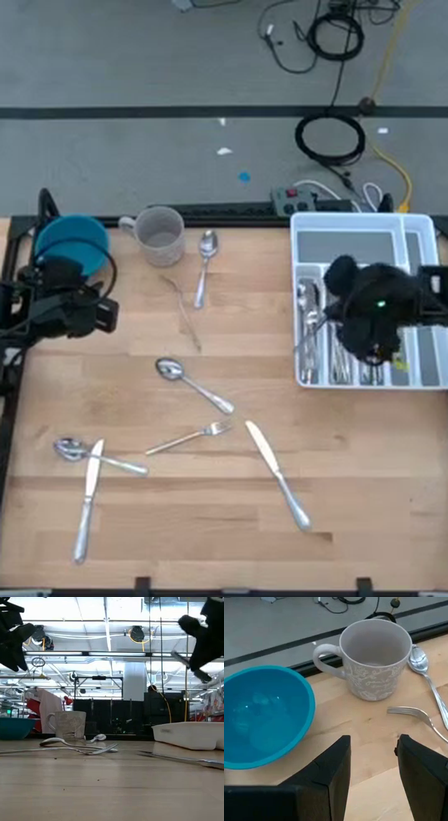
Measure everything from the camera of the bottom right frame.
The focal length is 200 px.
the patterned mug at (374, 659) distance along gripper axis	11 in.
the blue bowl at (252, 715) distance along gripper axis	7 in.
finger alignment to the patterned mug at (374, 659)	Right 1 in; up 1 in.
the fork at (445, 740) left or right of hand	Right.
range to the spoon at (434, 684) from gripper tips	11 in.
